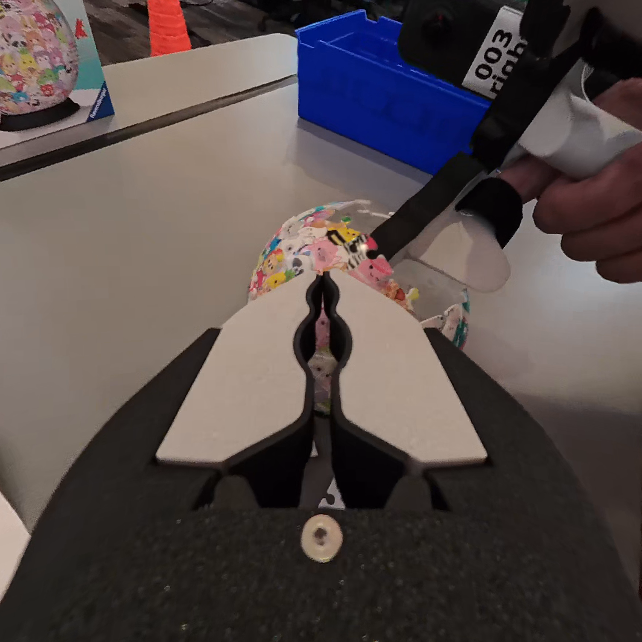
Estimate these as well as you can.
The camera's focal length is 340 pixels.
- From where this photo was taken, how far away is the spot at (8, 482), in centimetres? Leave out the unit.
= 19.6
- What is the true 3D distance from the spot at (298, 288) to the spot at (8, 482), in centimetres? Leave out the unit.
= 20.6
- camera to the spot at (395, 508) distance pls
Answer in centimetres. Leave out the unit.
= 5.8
